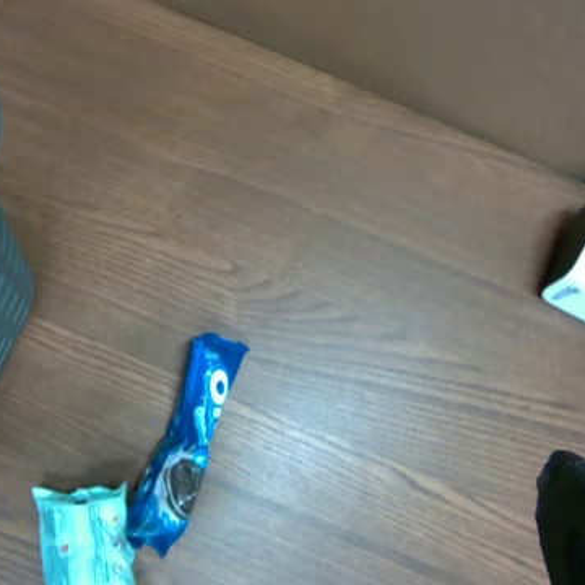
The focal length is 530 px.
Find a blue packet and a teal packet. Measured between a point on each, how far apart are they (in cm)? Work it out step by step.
Blue packet: at (169, 488), depth ≈ 43.0 cm
Teal packet: at (82, 517), depth ≈ 41.2 cm
Gap across the image ≈ 6.8 cm
Depth gap = 43.0 - 41.2 = 1.8 cm
Total distance = √(gap across the image² + depth gap²) = √(6.8² + 1.8²) = 7.0 cm
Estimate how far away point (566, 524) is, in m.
0.078
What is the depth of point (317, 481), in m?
0.474
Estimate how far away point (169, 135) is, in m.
0.553
